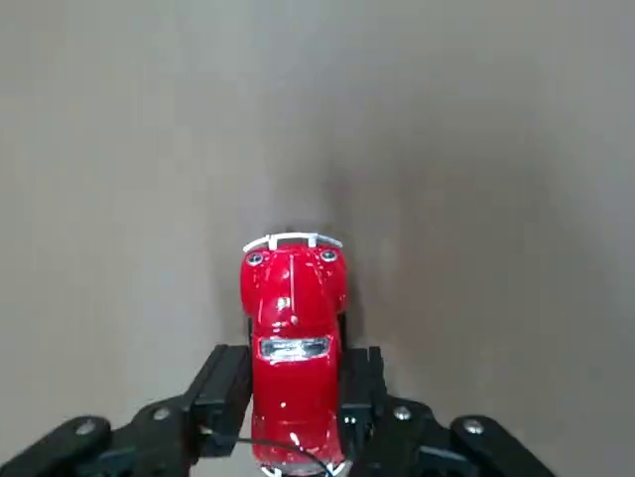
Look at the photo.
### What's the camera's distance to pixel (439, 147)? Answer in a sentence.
I'd estimate 7.1 inches.

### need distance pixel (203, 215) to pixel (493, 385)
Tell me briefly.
Roughly 6.4 inches.

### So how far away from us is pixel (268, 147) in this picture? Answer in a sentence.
It's 7.4 inches away.

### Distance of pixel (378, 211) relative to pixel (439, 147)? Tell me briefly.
Straight line: 1.6 inches.

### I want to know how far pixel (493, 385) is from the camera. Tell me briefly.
Around 7.2 inches.

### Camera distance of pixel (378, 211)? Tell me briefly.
Around 7.2 inches.

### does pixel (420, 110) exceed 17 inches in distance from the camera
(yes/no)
No

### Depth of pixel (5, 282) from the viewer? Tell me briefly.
Approximately 8.0 inches.

